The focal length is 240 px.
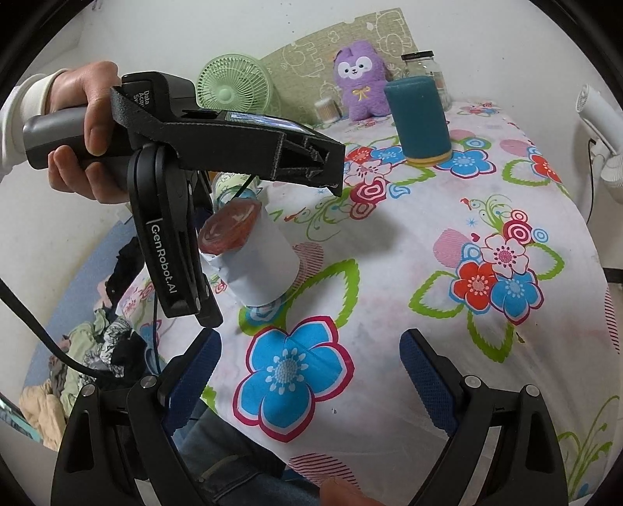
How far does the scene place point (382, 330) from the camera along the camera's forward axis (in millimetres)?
143

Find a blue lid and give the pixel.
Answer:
(244, 195)

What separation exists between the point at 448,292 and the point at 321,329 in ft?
0.30

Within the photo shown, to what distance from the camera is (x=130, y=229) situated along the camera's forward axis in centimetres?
114.2

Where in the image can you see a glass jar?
(425, 66)

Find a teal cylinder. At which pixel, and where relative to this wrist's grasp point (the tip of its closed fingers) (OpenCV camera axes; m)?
(421, 117), offset (0.121, -0.201, 0.077)

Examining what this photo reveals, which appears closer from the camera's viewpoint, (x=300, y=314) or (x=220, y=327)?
(x=300, y=314)

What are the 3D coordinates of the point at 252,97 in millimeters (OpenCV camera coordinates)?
(-142, -415, 473)

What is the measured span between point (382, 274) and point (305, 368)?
8.7 centimetres

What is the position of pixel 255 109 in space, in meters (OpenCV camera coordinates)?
(-0.139, -0.400, 0.505)

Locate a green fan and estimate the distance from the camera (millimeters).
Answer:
[234, 86], 441 millimeters

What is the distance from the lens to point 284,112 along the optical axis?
2.198 ft

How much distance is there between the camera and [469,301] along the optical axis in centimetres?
12.6

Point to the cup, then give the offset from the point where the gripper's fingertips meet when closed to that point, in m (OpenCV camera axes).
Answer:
(253, 261), offset (-0.042, -0.040, 0.040)

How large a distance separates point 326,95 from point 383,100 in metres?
0.21

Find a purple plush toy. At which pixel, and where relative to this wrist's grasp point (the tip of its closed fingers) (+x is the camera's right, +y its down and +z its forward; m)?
(358, 78), offset (0.113, -0.476, 0.297)

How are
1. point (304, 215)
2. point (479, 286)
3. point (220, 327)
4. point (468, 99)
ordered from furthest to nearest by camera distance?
point (468, 99) > point (304, 215) > point (220, 327) > point (479, 286)

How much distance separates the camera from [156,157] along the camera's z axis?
81 millimetres

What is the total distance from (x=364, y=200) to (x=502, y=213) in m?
0.14

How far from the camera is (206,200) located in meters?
0.19

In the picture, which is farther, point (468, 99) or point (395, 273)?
point (468, 99)

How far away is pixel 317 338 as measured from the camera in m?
0.16

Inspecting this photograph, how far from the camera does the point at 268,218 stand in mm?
178
